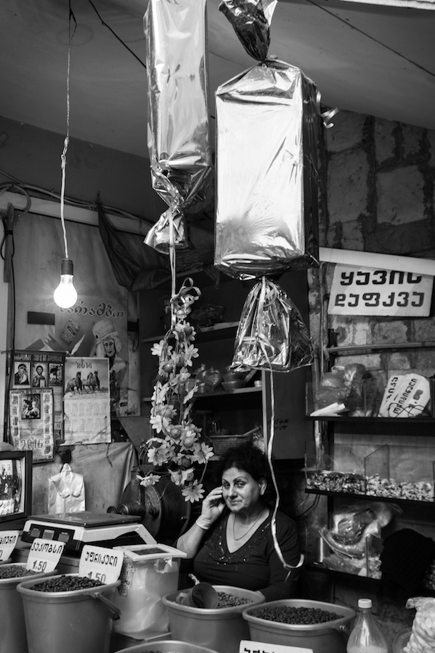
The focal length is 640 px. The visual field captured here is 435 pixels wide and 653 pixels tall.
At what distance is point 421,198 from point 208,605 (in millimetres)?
2355

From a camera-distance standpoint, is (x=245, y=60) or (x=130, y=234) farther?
(x=130, y=234)

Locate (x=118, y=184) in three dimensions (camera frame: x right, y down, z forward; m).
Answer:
(-0.69, -0.98, 4.50)

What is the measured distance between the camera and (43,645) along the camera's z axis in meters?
1.66

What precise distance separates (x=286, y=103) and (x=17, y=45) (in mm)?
2023

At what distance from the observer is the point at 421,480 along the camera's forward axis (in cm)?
304

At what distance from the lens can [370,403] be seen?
10.3 ft

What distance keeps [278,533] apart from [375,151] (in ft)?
6.74

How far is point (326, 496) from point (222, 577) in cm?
78

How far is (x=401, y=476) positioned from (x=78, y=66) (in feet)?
8.41

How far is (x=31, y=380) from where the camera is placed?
3.78 meters

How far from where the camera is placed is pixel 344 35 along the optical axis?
74.1 inches

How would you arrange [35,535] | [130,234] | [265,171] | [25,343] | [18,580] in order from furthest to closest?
[130,234]
[25,343]
[35,535]
[18,580]
[265,171]

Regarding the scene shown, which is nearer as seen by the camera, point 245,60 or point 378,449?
point 245,60

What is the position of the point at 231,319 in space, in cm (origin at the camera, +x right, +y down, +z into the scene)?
(10, -5, 450)

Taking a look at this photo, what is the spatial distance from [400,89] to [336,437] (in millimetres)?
1822

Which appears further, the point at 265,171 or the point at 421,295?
the point at 421,295

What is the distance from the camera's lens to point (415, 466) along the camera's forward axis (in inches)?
123

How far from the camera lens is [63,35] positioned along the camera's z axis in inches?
115

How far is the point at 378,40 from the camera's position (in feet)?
6.04

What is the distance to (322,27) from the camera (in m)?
1.86

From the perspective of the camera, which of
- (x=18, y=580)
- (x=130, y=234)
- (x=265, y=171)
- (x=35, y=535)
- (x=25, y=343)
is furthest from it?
(x=130, y=234)

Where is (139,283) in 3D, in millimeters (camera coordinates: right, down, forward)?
(-522, -287, 4345)
